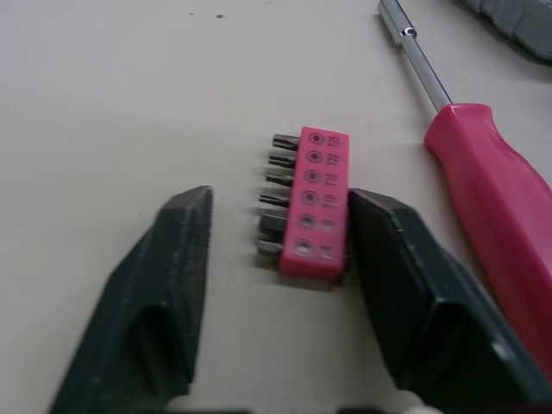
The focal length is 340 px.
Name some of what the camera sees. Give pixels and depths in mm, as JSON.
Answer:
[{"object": "pink bit holder", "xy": [315, 203], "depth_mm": 100}, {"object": "screwdriver", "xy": [492, 191], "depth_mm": 89}]

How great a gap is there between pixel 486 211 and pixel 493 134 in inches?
1.10

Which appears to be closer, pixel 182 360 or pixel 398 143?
pixel 182 360

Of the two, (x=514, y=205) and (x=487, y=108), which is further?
(x=487, y=108)

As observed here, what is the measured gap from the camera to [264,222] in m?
0.091

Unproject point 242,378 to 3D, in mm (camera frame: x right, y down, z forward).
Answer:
(-7, 39, 75)

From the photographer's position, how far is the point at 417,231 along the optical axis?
7.3cm

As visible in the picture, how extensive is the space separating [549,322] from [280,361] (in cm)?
5.8

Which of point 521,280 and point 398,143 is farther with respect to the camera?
point 398,143

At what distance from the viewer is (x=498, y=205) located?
0.282 ft

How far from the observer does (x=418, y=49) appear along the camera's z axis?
137 millimetres

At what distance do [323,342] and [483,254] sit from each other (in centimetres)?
4.8

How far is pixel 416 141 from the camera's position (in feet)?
0.380

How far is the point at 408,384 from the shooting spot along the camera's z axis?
0.235 feet

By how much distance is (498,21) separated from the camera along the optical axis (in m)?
0.159

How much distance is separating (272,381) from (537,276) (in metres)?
0.063

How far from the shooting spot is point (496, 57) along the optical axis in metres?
0.153

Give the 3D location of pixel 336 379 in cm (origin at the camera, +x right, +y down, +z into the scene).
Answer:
(1.3, 3.9, 7.5)
